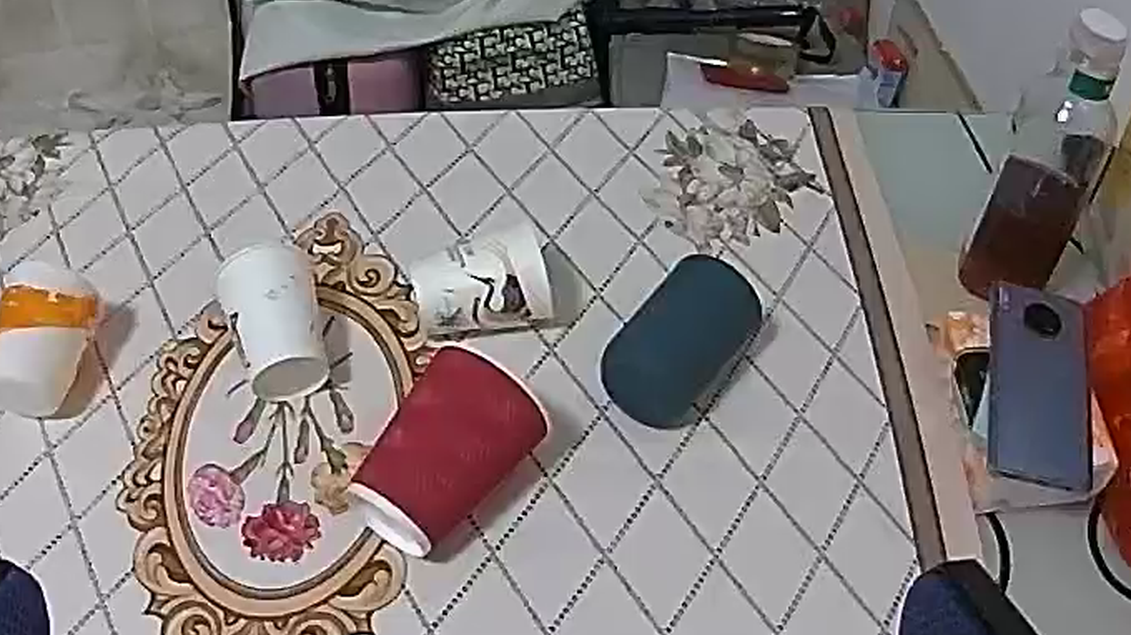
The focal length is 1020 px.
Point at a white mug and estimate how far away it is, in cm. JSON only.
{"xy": [263, 288], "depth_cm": 65.2}
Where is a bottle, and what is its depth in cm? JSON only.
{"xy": [1066, 130], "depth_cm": 59.3}
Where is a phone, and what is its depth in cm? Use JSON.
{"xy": [1040, 339], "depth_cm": 58.4}
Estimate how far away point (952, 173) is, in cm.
80.6
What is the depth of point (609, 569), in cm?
57.0
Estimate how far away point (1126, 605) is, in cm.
52.2
